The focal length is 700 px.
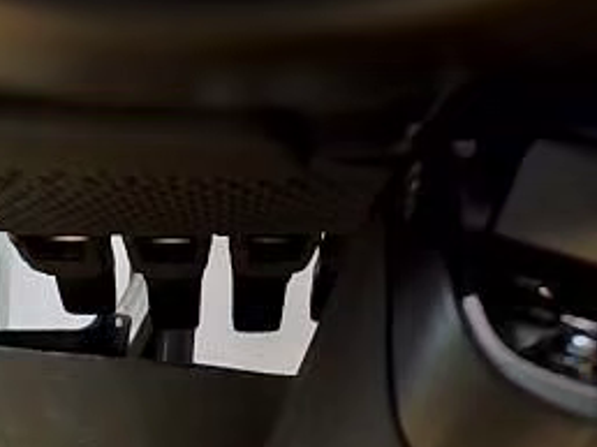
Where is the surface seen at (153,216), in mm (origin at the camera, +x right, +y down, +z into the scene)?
(-19, -1, 92)

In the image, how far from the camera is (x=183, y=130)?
5.6 centimetres

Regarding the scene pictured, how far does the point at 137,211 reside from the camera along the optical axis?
0.294 feet

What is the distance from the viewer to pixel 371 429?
0.195ft

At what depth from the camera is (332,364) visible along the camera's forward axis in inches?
2.69

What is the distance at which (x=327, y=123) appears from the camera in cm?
5.7

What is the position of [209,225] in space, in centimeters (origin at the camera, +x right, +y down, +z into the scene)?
(-1.2, 0.0, 9.5)

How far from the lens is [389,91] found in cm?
5.4

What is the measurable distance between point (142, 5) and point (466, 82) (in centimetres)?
2.3

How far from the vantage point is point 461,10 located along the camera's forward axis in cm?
4.8

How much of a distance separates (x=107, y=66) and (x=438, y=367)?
0.03m

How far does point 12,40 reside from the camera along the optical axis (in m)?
0.05

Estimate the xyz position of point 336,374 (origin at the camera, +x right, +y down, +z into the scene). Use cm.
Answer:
(0.4, 1.4, 6.6)

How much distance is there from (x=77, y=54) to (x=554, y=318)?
39mm

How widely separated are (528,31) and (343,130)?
0.047 ft

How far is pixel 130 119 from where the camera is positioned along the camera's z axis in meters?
0.06

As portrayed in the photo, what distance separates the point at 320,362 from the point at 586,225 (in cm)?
2.8
